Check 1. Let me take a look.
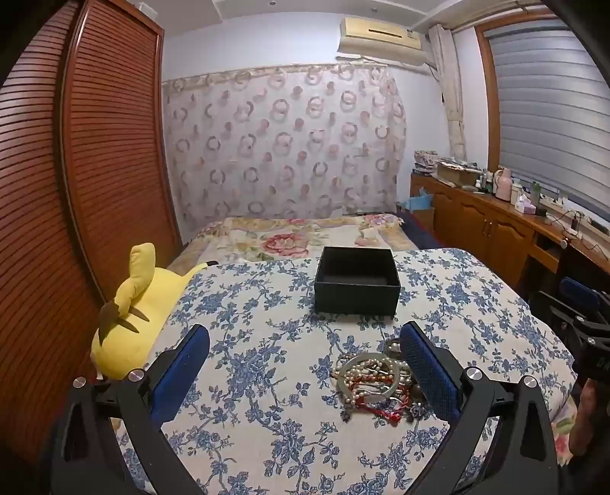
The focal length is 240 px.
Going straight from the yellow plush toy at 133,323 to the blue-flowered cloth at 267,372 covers 0.42 meters.
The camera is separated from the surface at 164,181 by 1.11 meters.
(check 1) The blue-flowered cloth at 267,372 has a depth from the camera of 0.27 meters.
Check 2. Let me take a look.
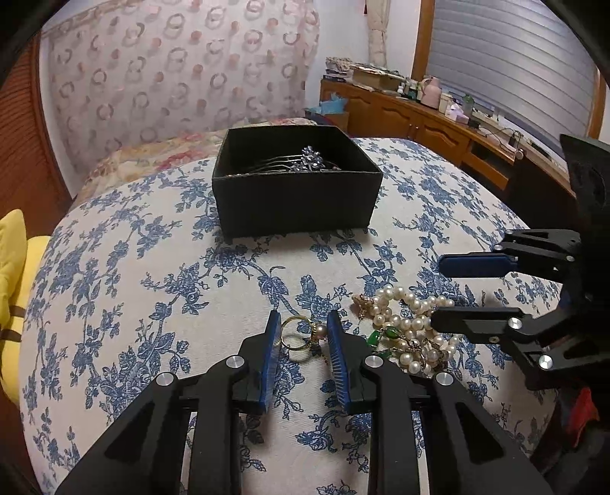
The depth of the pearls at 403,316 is 0.15 meters.
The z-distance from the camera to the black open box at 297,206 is 0.18 meters.
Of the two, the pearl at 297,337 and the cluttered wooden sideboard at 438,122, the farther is the cluttered wooden sideboard.
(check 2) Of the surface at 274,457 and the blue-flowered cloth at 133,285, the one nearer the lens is the surface at 274,457.
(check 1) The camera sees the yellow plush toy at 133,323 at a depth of 0.45 meters.
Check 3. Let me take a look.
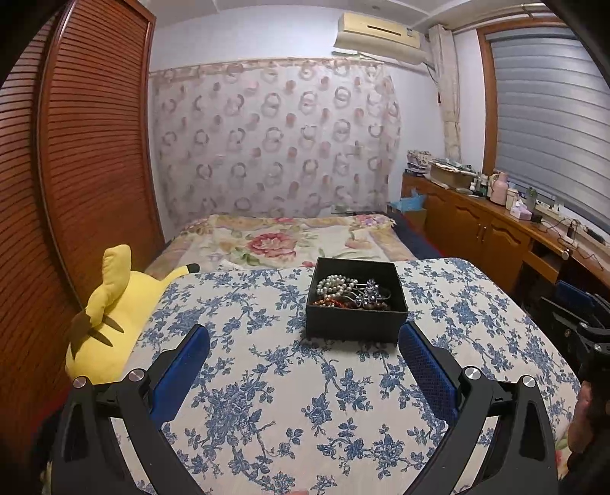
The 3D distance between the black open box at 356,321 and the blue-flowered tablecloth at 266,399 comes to 0.14 meters.
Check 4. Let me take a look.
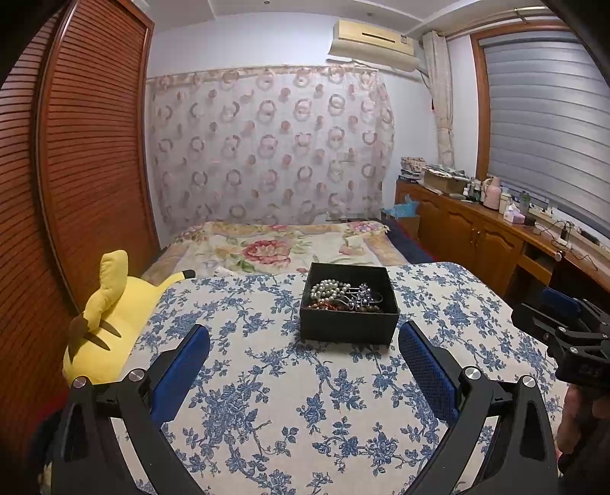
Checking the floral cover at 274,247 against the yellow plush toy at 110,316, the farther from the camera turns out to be the floral cover.
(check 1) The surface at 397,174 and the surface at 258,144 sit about 1.41 meters from each other.
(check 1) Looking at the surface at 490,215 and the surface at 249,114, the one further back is the surface at 249,114.
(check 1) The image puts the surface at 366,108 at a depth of 1.83 meters.
